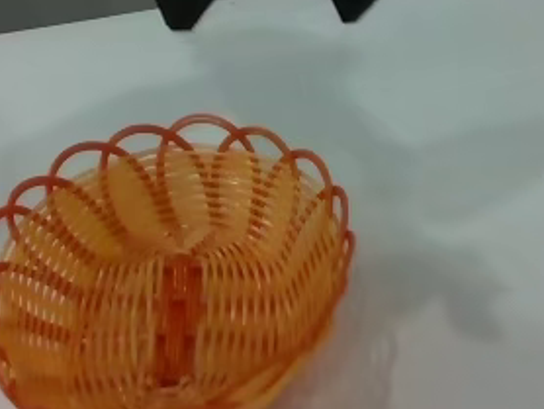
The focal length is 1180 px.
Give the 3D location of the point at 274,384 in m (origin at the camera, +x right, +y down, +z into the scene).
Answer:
(0.001, 0.061, 0.406)

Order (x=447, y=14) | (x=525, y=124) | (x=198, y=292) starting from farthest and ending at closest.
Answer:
1. (x=447, y=14)
2. (x=525, y=124)
3. (x=198, y=292)

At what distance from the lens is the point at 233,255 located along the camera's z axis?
1.613ft

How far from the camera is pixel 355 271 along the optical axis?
0.523 meters

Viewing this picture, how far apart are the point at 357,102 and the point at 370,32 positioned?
0.304 feet

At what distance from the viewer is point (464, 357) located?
1.549 ft

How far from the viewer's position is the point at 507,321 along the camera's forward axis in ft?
1.600

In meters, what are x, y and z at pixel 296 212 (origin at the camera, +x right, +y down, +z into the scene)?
(0.010, 0.003, 0.483)

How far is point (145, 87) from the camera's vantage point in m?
0.680

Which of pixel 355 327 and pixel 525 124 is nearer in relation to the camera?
pixel 355 327

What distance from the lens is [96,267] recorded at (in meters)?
0.493

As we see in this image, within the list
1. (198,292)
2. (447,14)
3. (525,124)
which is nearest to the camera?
(198,292)

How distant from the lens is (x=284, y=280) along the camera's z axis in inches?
18.29

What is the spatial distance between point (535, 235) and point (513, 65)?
0.171 meters

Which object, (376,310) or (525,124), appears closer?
(376,310)

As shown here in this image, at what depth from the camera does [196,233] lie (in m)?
0.507

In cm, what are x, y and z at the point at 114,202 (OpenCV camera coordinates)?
(-6.7, -0.1, 50.6)

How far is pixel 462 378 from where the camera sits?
1.513ft

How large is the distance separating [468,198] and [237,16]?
0.253 metres

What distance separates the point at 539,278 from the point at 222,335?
14.6 cm

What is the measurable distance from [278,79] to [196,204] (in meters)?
0.191

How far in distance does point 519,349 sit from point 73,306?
0.177m
